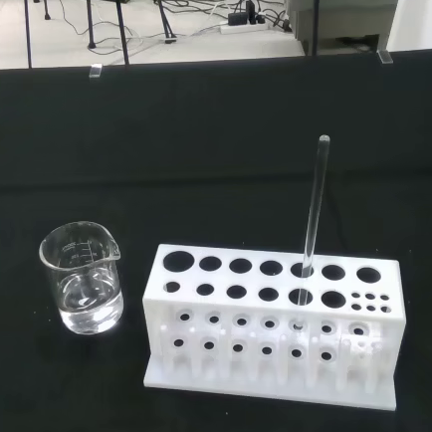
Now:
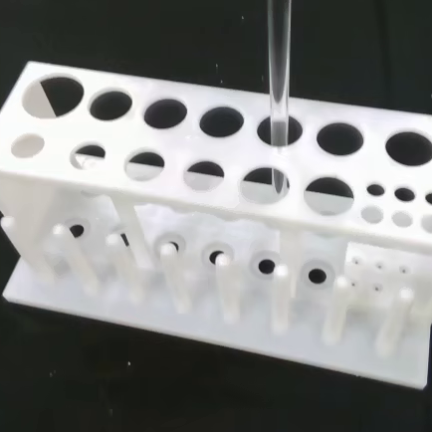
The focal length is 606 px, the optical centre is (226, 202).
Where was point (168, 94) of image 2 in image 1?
[240, 256]
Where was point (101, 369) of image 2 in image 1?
[210, 418]
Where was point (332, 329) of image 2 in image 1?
[341, 379]
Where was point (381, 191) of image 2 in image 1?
[358, 295]
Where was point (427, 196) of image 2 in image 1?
[381, 296]
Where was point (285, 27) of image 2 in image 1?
[314, 220]
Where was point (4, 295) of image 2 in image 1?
[144, 382]
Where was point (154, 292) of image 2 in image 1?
[234, 372]
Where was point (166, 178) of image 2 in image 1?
[249, 297]
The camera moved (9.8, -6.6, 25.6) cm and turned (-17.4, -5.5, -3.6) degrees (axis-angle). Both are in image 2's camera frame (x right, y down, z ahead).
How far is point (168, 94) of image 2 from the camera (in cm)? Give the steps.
Same point in image 1: (240, 256)
Lens distortion: small
With the camera's turn undone = (240, 256) rotated by (17.4, 5.5, 3.6) degrees = (302, 72)
Parallax in x = 302 - 168 = 134 px
Pixels from centre = 302 - 226 = 76 px
Depth = (focal length * move right - pixels from centre * move ahead) / parallax = (606 * 9.8 - 76 * 25.6) / 134 = (5938.8 - 1945.6) / 134 = 3993.2 / 134 = 29.8 cm
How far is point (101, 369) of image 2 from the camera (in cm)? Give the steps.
Same point in image 1: (210, 418)
Lens distortion: small
With the camera's turn undone = (210, 418) rotated by (17.4, 5.5, 3.6) degrees = (261, 226)
Parallax in x = 261 - 101 = 160 px
Pixels from centre = 261 - 226 = 35 px
Depth = (focal length * move right - pixels from centre * move ahead) / parallax = (606 * 9.8 - 35 * 25.6) / 160 = (5938.8 - 896) / 160 = 5042.8 / 160 = 31.5 cm
